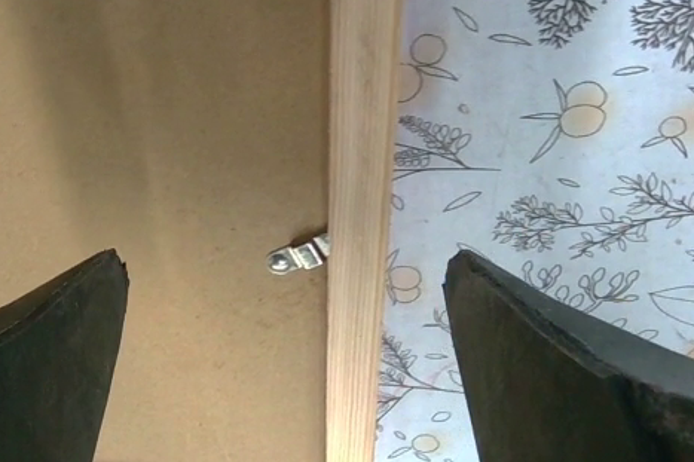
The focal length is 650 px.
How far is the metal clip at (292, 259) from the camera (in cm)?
18.3
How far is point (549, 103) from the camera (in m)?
0.16
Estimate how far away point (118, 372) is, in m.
0.21
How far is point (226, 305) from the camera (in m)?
0.19
